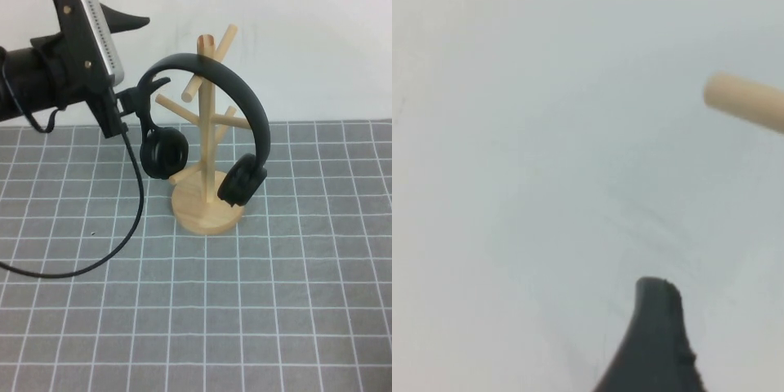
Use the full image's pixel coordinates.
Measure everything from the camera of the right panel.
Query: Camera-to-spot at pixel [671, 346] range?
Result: 90 mm
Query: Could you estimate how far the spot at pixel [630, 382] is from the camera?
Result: 81 mm
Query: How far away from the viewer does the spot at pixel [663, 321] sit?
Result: 97 mm
